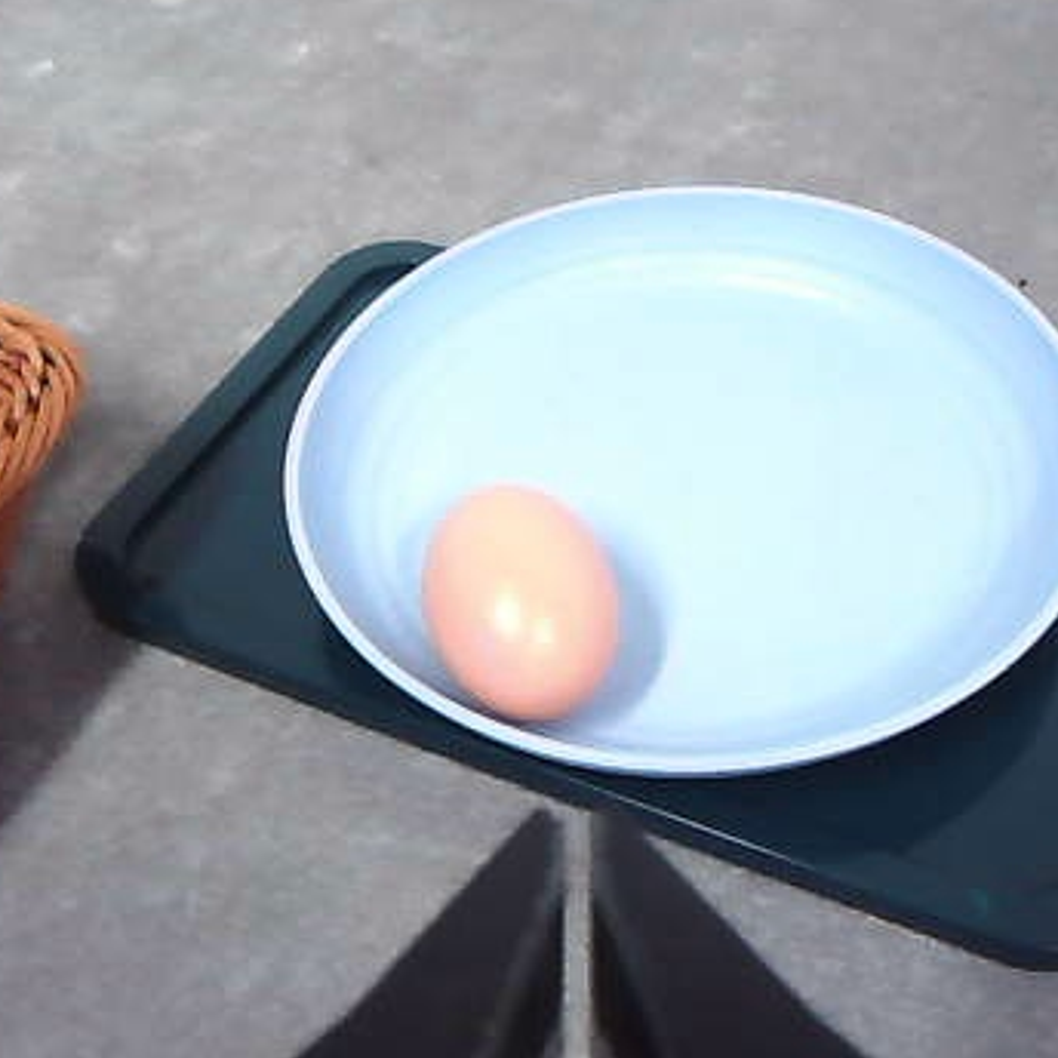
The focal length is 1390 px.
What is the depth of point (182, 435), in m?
0.382
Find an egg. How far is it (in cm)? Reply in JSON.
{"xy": [521, 595], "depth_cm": 29.4}
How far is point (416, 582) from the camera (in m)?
0.339
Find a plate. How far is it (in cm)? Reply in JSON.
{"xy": [822, 435], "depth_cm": 36.6}
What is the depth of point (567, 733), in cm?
30.4
